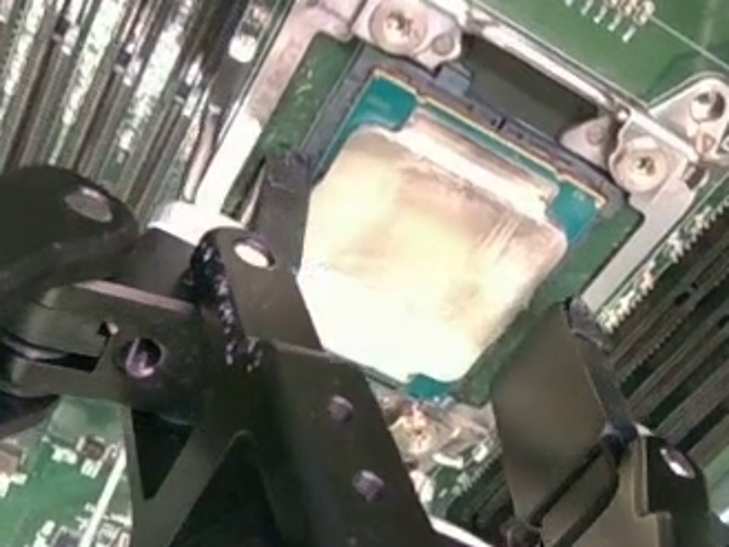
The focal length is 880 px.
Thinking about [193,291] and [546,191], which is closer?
[193,291]

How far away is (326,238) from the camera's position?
0.495 feet

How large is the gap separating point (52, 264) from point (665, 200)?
10.5 cm

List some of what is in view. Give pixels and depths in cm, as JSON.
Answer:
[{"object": "chip", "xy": [435, 229], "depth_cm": 15.0}]

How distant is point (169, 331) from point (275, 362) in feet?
0.06

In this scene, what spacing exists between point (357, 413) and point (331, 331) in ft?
0.24

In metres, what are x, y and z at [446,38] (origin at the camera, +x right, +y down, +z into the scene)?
(0.013, -0.036, 0.138)

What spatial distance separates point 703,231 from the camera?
0.16 meters

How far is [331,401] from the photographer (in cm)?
8.8

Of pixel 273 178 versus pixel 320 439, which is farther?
pixel 273 178

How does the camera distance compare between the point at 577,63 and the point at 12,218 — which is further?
the point at 577,63

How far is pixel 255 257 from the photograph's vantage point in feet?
0.38

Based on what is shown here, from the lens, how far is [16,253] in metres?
0.09

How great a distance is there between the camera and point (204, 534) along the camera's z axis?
0.07 metres

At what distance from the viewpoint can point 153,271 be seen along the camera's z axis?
0.359ft

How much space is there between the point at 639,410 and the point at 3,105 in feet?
0.43

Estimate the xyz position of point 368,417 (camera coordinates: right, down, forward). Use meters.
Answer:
(0.000, 0.015, 0.088)

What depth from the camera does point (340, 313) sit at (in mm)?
159
